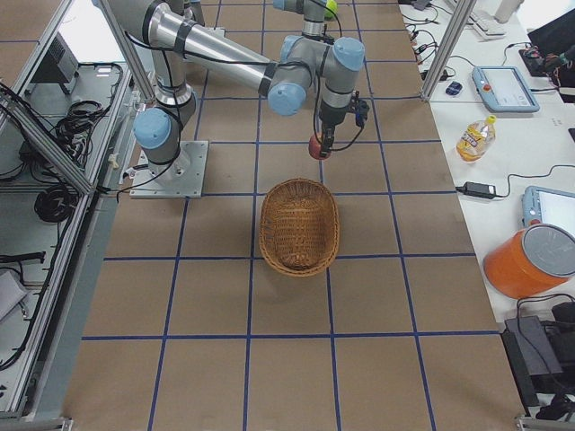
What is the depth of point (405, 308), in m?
0.98
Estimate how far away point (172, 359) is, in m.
0.91
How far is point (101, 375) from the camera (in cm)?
89.4
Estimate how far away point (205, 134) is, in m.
1.31
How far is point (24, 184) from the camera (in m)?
1.98
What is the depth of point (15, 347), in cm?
154.4
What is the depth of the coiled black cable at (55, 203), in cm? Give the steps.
Edges: (34, 203), (76, 203)
Physical size ≈ 23.4 cm
Apparent size = 76 - 34 = 42 px
Focal length ≈ 330 px
Distance = focal length * physical size / apparent size = 330 * 23.4 / 42 = 183.9 cm
